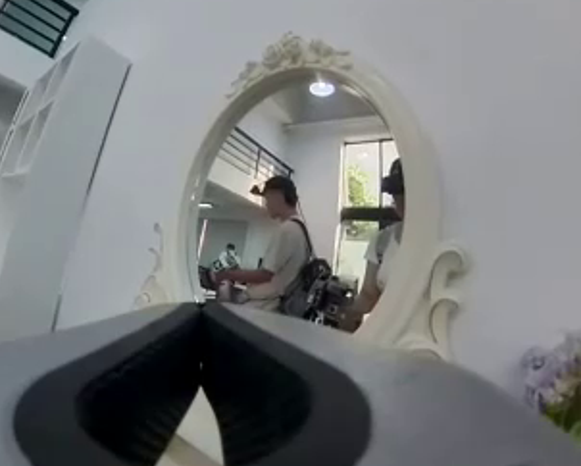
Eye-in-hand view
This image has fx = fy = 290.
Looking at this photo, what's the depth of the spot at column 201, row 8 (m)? ~0.841 m
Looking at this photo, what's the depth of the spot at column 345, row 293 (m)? ~0.490 m
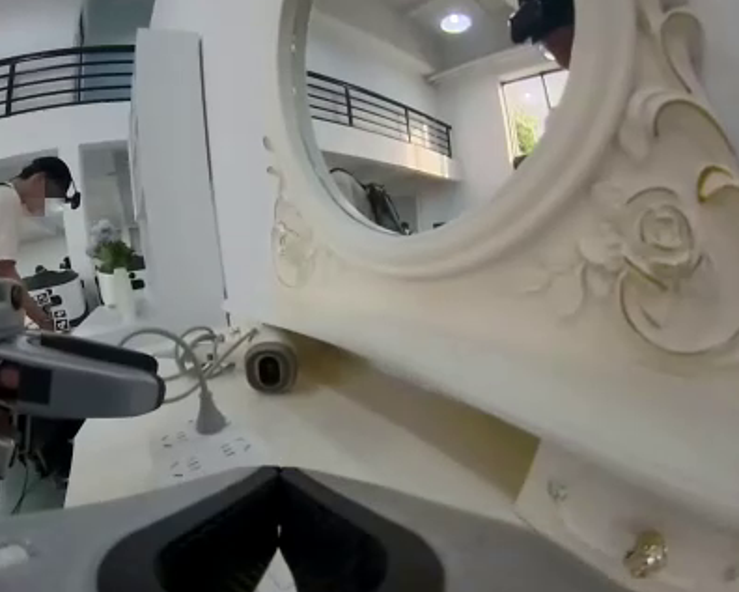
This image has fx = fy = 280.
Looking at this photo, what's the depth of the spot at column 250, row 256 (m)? ~0.720 m
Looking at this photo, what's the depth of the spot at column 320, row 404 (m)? ~0.315 m
